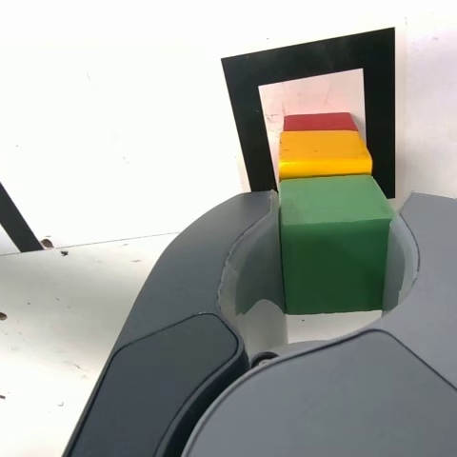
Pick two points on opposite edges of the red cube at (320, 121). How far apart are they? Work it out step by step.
Actual span ≈ 4.1 cm
Opposite edges: (284, 121), (354, 121)
Span in the image = 354 - 284 = 70 px
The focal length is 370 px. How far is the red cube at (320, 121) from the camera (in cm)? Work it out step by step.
Depth = focal length × actual span / span in the image = 370 × 4.1 / 70 = 21.7 cm
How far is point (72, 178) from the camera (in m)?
0.252
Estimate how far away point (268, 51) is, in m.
0.208
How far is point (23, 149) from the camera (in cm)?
24.1
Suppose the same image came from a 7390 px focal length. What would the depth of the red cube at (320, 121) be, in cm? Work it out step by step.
Depth = focal length × actual span / span in the image = 7390 × 4.1 / 70 = 432.8 cm
